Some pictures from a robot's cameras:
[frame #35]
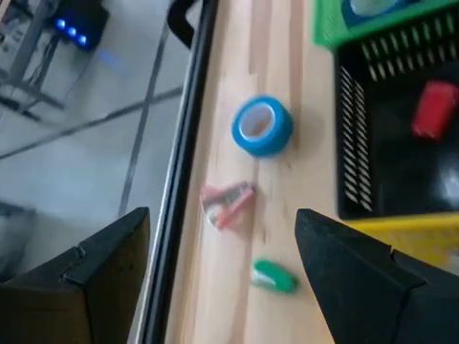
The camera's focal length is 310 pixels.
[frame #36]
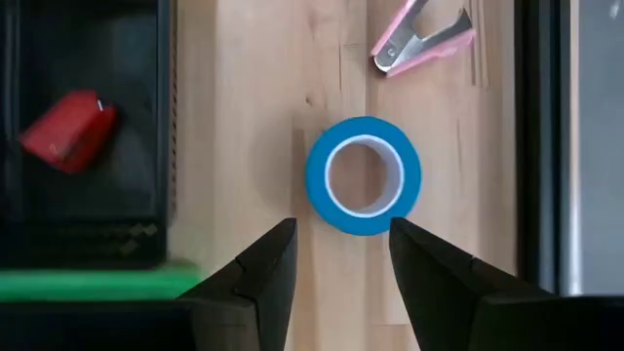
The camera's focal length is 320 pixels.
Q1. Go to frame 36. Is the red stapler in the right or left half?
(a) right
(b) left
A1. b

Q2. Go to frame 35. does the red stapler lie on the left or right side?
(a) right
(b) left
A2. a

